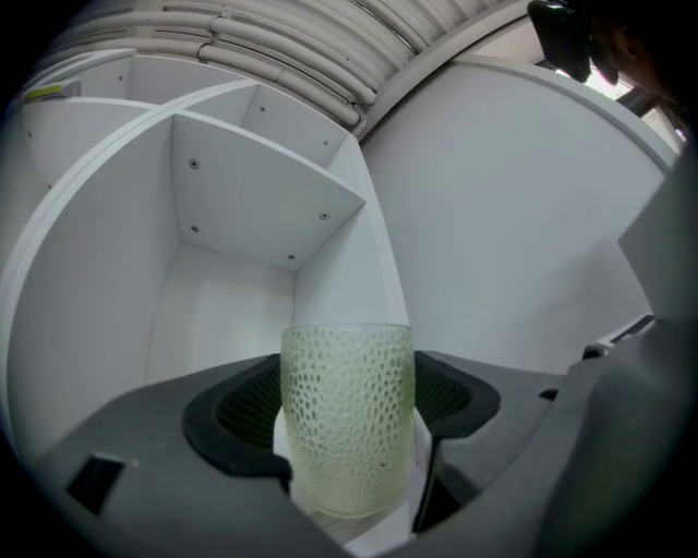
Of the cup near (347, 420) and pixel (331, 221), which lies nearer to the camera?
cup near (347, 420)
Of pixel (341, 140) and pixel (228, 174), which lies nearer to the camera?
pixel (228, 174)
Of pixel (237, 294) and pixel (472, 213), which lies nearer to the camera?
pixel (237, 294)
Of pixel (432, 137) and pixel (244, 351), which lies nearer to the camera?
pixel (244, 351)
